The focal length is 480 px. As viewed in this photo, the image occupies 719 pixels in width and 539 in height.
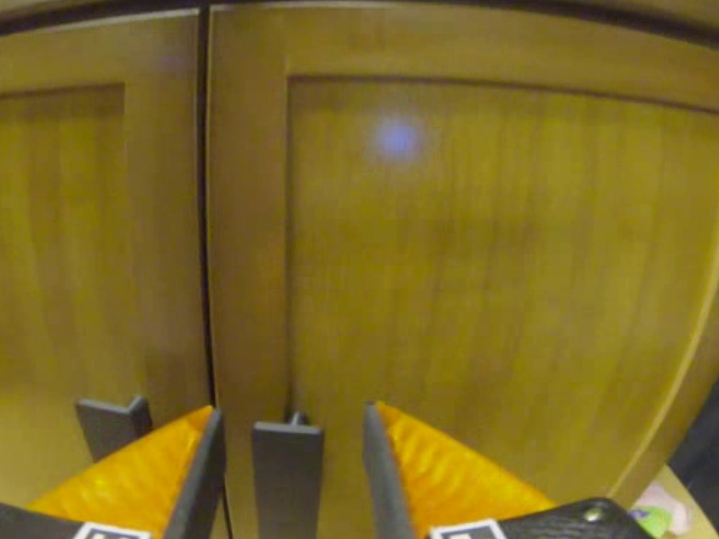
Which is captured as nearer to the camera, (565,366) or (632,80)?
(632,80)

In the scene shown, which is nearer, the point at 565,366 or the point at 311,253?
the point at 311,253

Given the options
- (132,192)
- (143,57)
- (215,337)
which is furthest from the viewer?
(215,337)

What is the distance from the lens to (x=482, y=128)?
0.523 feet

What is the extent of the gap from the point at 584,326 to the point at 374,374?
0.322ft

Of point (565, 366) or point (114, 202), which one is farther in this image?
point (565, 366)

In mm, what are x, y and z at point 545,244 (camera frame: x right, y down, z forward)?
(76, -10, 178)

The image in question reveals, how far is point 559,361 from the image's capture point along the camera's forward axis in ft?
0.659

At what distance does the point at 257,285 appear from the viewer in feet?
0.589

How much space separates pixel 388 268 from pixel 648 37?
15.6cm

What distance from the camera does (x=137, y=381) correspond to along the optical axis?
0.200m

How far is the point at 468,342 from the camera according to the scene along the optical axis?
0.635 ft

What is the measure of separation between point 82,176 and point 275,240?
8.6 cm

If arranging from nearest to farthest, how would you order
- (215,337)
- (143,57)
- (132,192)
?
(143,57)
(132,192)
(215,337)

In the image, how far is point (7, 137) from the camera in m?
0.151

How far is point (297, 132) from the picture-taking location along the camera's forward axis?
0.157 meters

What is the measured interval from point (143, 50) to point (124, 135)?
3.9 centimetres

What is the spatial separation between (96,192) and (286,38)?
0.337ft

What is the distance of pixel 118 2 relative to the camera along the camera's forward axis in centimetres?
13.7

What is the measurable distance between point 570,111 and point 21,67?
0.736ft

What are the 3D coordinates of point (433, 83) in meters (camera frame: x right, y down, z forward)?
(0.028, -0.074, 0.152)

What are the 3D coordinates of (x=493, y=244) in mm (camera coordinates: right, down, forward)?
(52, -10, 177)

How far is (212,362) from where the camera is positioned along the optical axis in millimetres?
195
